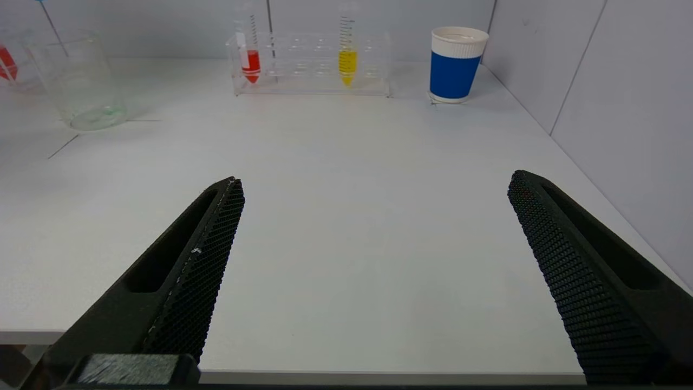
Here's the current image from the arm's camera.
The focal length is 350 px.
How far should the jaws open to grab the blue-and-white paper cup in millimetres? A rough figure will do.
Close to 63 mm.

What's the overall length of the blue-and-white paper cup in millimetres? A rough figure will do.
110 mm end to end.

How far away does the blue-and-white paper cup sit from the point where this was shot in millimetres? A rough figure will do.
Roughly 460 mm from the viewpoint.

